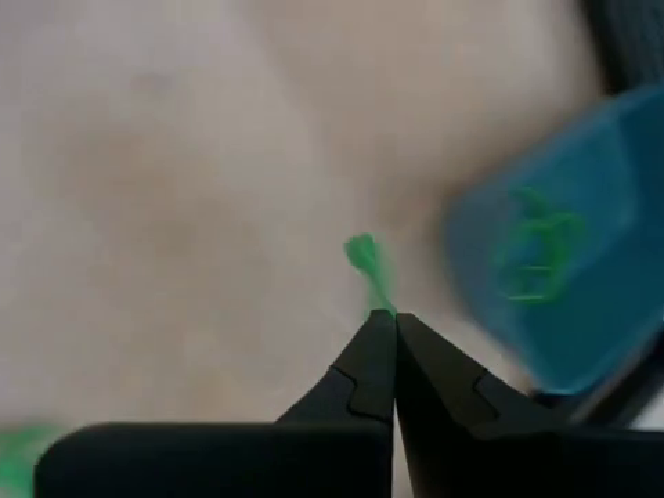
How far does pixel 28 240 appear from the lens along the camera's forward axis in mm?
168

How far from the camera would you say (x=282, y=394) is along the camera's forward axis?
218 mm

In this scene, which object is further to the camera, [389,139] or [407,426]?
[389,139]

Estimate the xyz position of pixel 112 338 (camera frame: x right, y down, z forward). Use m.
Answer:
(-0.088, 0.036, 0.185)

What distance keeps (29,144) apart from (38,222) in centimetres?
2.7

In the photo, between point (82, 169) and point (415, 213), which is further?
point (415, 213)

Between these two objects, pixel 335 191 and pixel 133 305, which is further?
pixel 335 191

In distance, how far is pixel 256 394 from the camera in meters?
0.213

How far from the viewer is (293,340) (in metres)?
0.214

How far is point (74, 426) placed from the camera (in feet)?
0.614

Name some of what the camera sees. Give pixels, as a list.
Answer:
- green rubber band (370, 266)

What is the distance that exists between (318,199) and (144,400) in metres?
0.114

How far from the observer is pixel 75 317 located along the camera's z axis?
7.03 inches

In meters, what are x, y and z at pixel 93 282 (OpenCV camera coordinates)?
(-0.092, 0.013, 0.178)

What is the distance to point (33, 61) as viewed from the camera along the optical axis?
0.157 meters

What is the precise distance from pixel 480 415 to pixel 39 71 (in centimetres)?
17.6

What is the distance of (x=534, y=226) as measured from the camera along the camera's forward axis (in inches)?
9.70

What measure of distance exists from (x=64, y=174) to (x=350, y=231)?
117 millimetres
